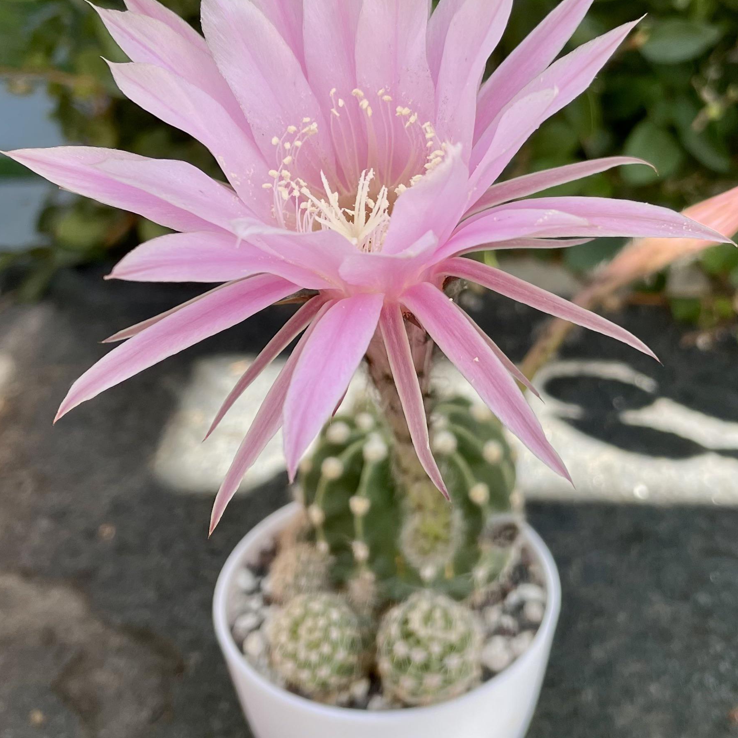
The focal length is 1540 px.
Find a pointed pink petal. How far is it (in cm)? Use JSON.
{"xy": [572, 221], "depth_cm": 24.6}
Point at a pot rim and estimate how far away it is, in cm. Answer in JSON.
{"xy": [350, 712], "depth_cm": 33.5}
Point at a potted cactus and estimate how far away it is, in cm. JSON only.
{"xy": [372, 277], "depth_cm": 26.2}
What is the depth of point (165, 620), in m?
0.464
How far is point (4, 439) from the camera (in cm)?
54.1
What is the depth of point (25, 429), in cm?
54.6
